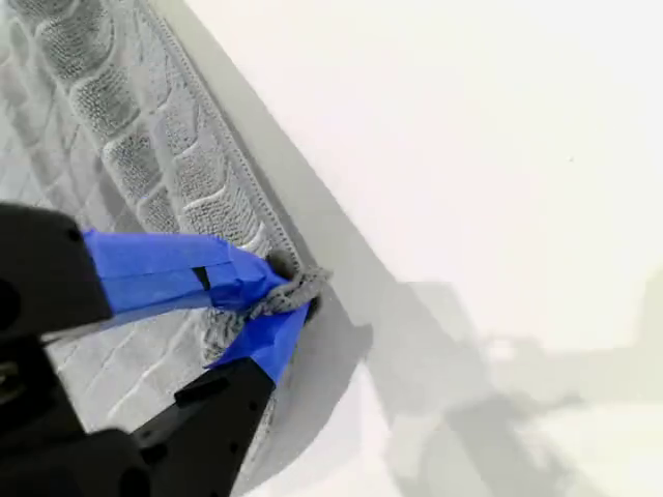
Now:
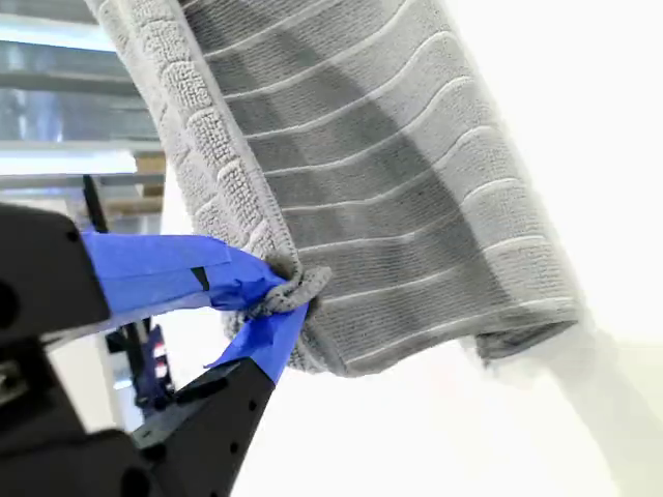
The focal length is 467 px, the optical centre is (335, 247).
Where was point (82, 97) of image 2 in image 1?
out of view
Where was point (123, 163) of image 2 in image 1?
out of view
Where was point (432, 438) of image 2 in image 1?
out of view
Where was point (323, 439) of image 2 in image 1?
out of view
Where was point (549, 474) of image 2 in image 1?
out of view
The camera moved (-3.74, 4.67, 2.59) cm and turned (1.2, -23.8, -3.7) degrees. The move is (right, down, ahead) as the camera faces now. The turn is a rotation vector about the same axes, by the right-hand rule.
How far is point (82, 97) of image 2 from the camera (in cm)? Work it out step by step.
Same point in image 1: out of view, so can't triangulate
Depth ≈ 239.6 cm
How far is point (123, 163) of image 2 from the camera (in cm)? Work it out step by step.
Same point in image 1: out of view, so can't triangulate
Depth ≈ 244.0 cm
